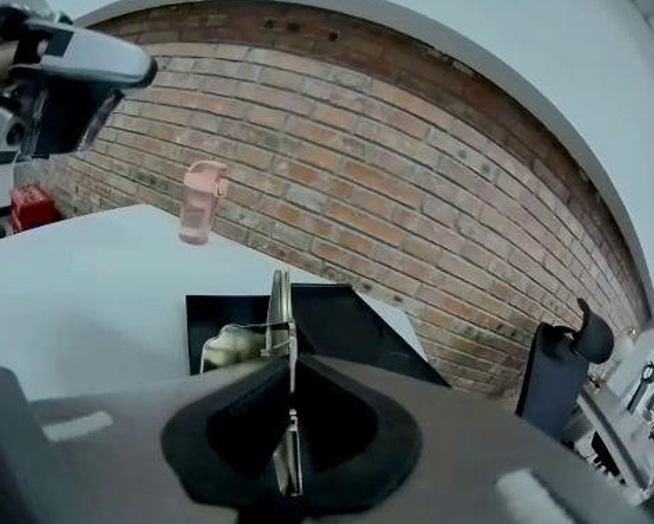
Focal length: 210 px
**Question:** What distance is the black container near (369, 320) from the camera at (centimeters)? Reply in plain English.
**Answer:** It's 30 cm away.

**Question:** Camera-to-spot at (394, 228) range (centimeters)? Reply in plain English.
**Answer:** Its depth is about 59 cm.

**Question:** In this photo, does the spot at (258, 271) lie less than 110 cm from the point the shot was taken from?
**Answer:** yes

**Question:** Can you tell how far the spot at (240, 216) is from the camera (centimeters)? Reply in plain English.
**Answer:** Roughly 60 cm from the viewpoint.

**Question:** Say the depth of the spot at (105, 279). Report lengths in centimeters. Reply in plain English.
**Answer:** Maybe 22 cm.

